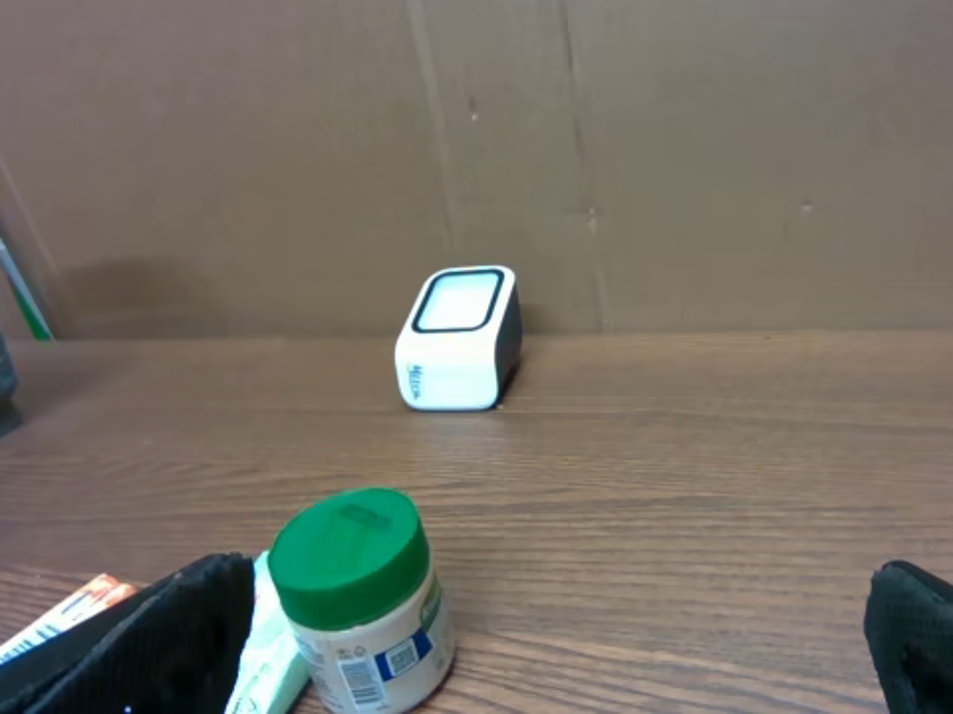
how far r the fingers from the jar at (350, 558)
0.199 m.

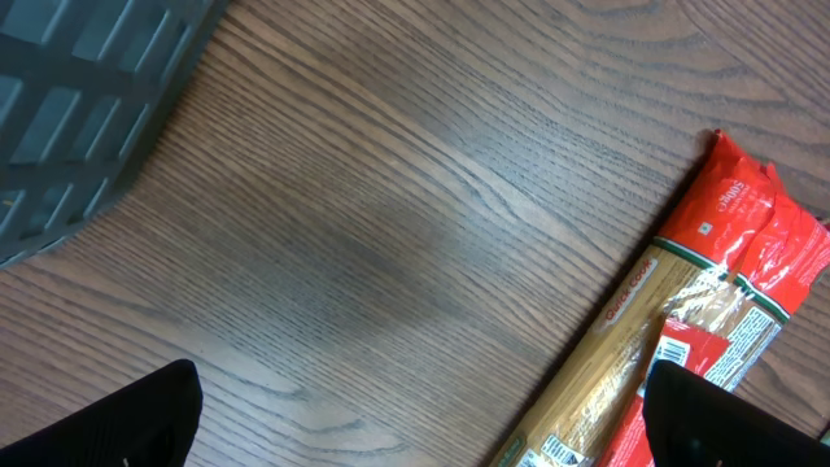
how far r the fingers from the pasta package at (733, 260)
0.197 m.

